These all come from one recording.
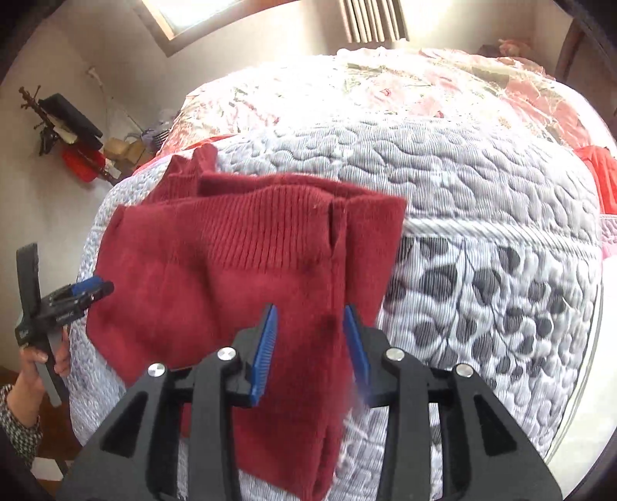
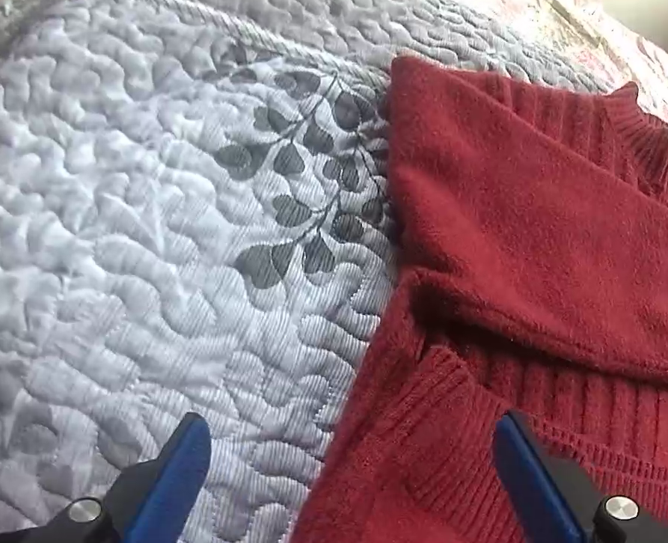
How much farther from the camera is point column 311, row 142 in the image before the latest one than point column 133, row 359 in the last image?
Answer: 3.6 centimeters
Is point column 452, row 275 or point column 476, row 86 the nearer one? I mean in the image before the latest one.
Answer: Point column 452, row 275
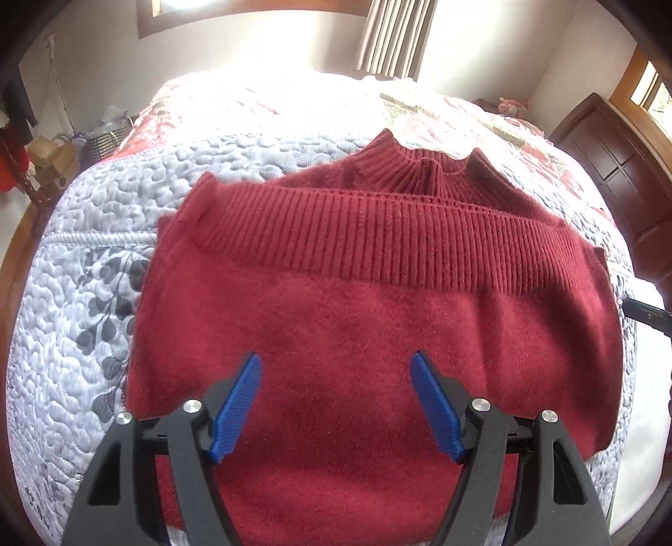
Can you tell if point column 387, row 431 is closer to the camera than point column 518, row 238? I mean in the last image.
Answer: Yes
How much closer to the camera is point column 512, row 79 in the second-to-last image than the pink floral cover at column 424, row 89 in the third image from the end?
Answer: 24.2 centimeters
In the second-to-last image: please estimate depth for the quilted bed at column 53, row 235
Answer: 19.9 centimeters
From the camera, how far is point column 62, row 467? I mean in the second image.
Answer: 15.2 centimeters
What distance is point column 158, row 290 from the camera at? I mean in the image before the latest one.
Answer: 20.2 centimeters
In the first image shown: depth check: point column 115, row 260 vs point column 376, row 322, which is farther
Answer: Point column 115, row 260
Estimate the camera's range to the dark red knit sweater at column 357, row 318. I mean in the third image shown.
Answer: 17.6 centimeters
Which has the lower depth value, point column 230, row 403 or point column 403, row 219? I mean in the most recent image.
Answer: Point column 230, row 403
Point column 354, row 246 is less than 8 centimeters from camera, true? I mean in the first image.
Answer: No
